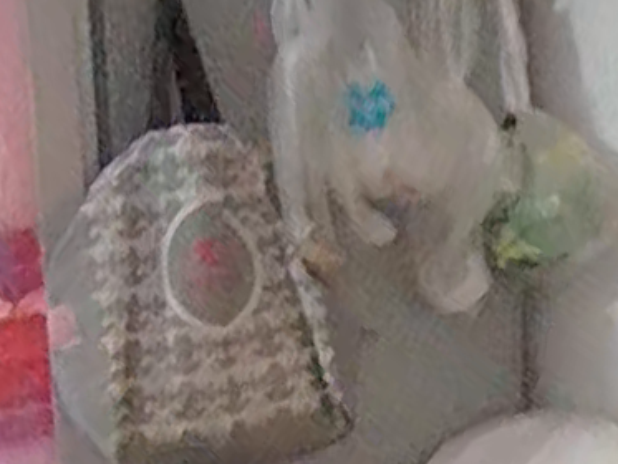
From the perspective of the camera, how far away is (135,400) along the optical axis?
884 millimetres

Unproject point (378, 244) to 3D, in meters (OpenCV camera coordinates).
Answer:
(0.070, 0.013, 1.044)

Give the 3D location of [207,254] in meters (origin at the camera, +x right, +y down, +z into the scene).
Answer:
(-0.091, 0.020, 0.934)

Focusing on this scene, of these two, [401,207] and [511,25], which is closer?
[401,207]

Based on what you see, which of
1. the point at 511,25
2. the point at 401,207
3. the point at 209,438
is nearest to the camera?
the point at 209,438

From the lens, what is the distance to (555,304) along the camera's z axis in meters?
1.12

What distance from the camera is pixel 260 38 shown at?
3.369ft

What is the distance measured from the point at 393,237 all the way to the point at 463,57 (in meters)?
0.22

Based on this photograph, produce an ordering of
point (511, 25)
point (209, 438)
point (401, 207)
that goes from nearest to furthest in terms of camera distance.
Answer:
point (209, 438)
point (401, 207)
point (511, 25)

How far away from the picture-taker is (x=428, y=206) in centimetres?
106.3

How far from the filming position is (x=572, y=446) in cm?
106.3

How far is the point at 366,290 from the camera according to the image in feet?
3.46

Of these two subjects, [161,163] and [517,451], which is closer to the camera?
[161,163]

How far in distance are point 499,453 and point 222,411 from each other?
14.38 inches

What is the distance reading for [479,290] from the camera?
43.87 inches

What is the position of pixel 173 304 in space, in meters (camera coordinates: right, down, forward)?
(-0.121, 0.064, 0.917)

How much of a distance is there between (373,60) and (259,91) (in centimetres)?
13.4

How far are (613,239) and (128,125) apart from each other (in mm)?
524

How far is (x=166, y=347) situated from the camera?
2.941ft

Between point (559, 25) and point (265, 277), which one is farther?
point (559, 25)

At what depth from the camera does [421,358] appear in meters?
1.11

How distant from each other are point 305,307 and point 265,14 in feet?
1.00

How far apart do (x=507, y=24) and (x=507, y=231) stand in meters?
0.24
